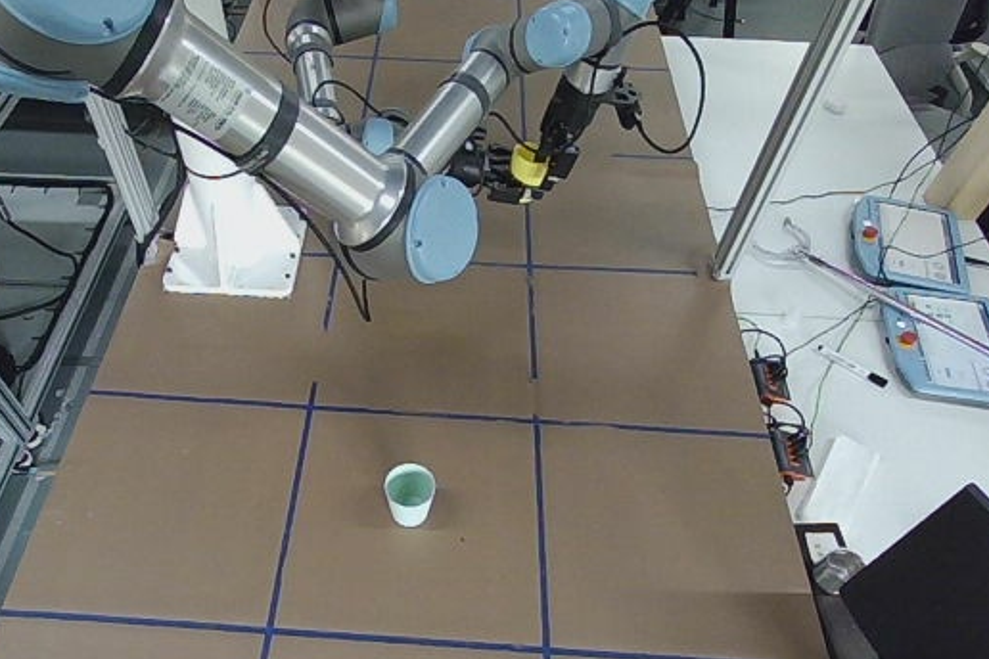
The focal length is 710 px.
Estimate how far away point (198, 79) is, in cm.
62.6
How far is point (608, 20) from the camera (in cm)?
95.7
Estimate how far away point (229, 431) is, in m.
1.222
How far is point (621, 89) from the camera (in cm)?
111.0
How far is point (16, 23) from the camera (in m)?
0.556
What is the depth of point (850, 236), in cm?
165.0
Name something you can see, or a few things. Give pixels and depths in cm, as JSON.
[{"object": "wooden board", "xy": [982, 161], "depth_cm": 159.9}, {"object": "black laptop", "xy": [938, 608], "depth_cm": 82.8}, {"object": "aluminium frame post", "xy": [828, 54], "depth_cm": 105.6}, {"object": "reacher grabber tool", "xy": [890, 297], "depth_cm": 151.8}, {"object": "orange black connector strip", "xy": [790, 445], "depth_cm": 128.1}]
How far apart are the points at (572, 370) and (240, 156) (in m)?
0.785
